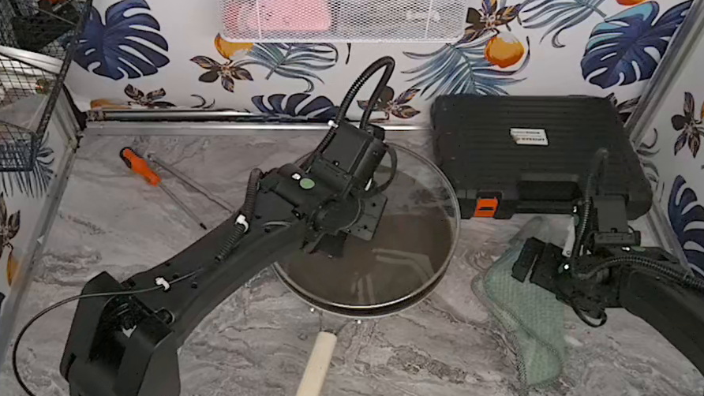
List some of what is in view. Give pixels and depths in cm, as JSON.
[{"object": "green waffle cloth checkered trim", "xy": [533, 318], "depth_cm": 94.4}, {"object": "orange handled screwdriver", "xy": [129, 156], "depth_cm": 116.1}, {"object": "black plastic tool case", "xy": [511, 154], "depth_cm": 111.3}, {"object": "pink triangular item", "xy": [293, 1], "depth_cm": 93.4}]
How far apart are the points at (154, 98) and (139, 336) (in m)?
0.894
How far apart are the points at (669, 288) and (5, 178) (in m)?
1.020
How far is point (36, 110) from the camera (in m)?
0.823
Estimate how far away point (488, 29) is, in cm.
108.8
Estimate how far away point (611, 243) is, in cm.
73.2
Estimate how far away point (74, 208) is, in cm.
111.6
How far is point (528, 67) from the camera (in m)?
1.160
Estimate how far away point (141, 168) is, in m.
1.159
